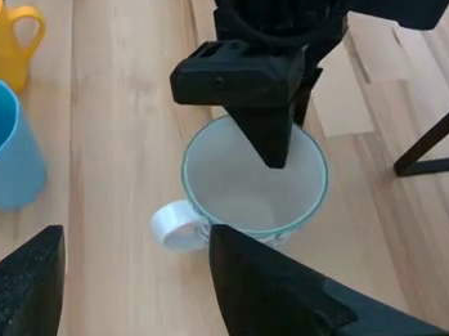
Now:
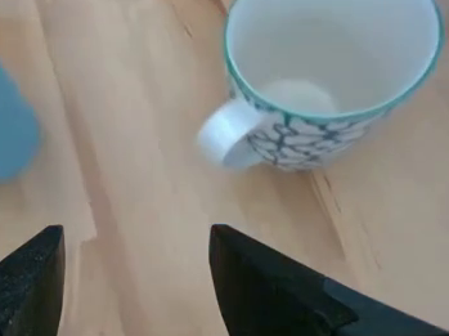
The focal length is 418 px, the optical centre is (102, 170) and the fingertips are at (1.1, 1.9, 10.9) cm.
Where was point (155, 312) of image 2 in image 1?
out of view
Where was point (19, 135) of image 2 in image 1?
[28, 180]
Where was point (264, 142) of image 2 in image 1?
[202, 235]
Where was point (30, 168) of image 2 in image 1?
[30, 203]
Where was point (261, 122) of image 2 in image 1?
[198, 222]
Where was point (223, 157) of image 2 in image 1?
[163, 241]
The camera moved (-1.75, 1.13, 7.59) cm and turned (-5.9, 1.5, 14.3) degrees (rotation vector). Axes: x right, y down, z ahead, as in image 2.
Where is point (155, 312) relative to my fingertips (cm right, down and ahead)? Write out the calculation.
In image 1: out of view, so can't triangulate
Depth by eye ~ 26.1 cm
Right of the camera = (x - centre x) * depth / focal length = (155 - 102) * 26.1 / 418 = 3.3 cm
Down from the camera = (y - centre y) * depth / focal length = (312 - 170) * 26.1 / 418 = 8.9 cm
Offset = (right, down, depth) - fingertips = (3.3, 8.9, 26.1) - (1.1, 1.9, 10.9) = (2.2, 7.0, 15.2) cm
Is that point where the fingertips would close? no
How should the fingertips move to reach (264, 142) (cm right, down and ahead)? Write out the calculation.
In image 1: (202, 235)
Lens distortion: small
With the camera's turn undone = (202, 235) rotated by (5.9, -1.5, -14.3) degrees = (197, 167)
Disparity in x = 197 - 264 = -67 px
Pixels from centre = 197 - 102 = 95 px
Depth = (focal length * move right - pixels from centre * move ahead) / disparity = (418 * (-1.75) - 95 * 7.59) / (-67) = (-731.5 - 721.05) / (-67) = -1452.55 / (-67) = 21.7 cm
Right of the camera = (x - centre x) * depth / focal length = (264 - 102) * 21.7 / 418 = 8.4 cm
Down from the camera = (y - centre y) * depth / focal length = (142 - 170) * 21.7 / 418 = -1.5 cm
Offset = (right, down, depth) - fingertips = (8.4, -1.5, 21.7) - (1.1, 1.9, 10.9) = (7.3, -3.4, 10.8) cm
Is that point where the fingertips would close? no
